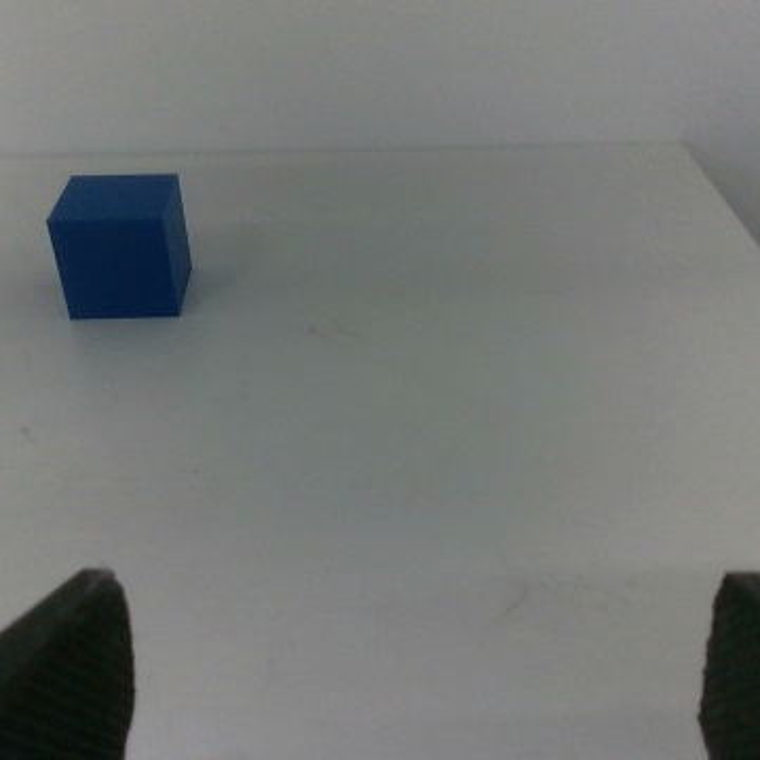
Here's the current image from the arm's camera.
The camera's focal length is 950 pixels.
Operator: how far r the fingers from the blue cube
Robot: Roughly 34.5 cm.
